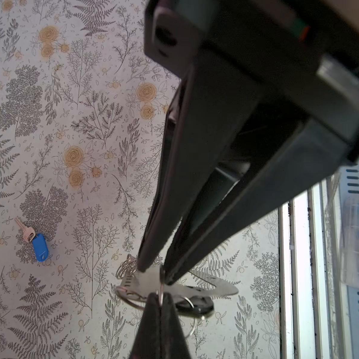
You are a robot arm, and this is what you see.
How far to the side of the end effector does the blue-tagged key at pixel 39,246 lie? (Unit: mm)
left by 202
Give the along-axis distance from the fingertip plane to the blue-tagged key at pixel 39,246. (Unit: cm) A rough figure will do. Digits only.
20
